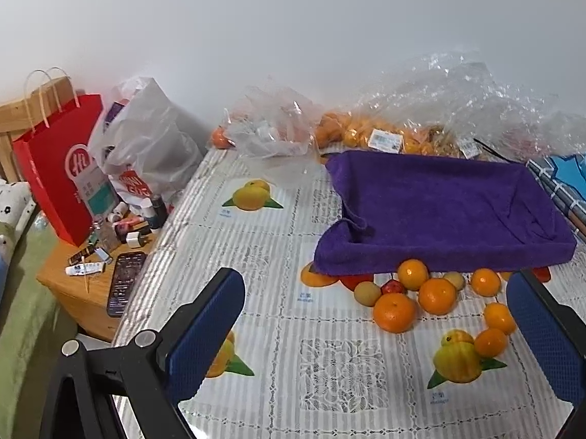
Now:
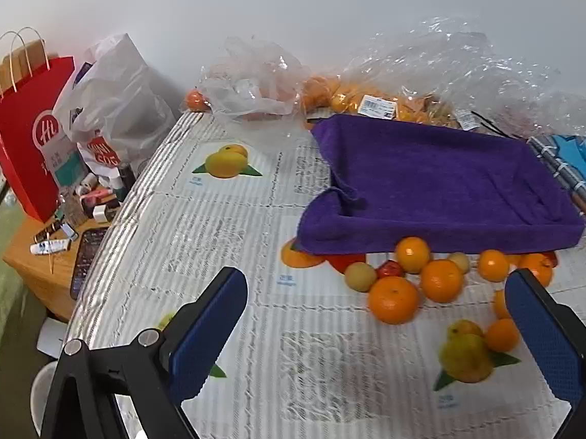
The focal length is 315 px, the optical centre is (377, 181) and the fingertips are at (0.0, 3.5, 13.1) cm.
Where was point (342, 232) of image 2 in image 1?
[352, 256]
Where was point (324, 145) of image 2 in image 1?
[336, 179]
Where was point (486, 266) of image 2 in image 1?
[478, 283]
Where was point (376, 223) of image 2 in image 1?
[380, 249]
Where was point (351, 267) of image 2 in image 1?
[359, 286]
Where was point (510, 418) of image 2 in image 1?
[495, 415]
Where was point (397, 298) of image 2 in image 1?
[396, 311]
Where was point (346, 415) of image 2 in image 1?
[352, 407]
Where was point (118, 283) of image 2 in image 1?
[161, 300]
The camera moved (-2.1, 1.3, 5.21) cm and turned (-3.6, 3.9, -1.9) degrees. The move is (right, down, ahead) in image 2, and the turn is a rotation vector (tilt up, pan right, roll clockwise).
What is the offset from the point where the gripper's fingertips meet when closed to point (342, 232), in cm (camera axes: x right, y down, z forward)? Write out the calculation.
Match in image 1: (352, 256)
Lens distortion: too large to triangulate
Depth by eye ≈ 28.4 cm
Right of the camera = (x − centre x) × depth / focal length = (342 − 377) × 28.4 / 315 = -3.2 cm
Down from the camera = (y − centre y) × depth / focal length = (232 − 181) × 28.4 / 315 = 4.6 cm
Offset = (right, down, depth) − fingertips = (-3.2, 4.6, 28.4) − (0.0, 3.5, 13.1) = (-3.2, 1.1, 15.3) cm
Would closing now pinch that exact spot? no
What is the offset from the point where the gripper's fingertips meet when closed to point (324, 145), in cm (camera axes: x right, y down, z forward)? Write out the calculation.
Match in image 1: (336, 179)
Lens distortion: too large to triangulate
Depth by eye ≈ 37.7 cm
Right of the camera = (x − centre x) × depth / focal length = (324 − 377) × 37.7 / 315 = -6.3 cm
Down from the camera = (y − centre y) × depth / focal length = (145 − 181) × 37.7 / 315 = -4.3 cm
Offset = (right, down, depth) − fingertips = (-6.3, -4.3, 37.7) − (0.0, 3.5, 13.1) = (-6.3, -7.8, 24.6) cm
Would closing now pinch that exact spot? no
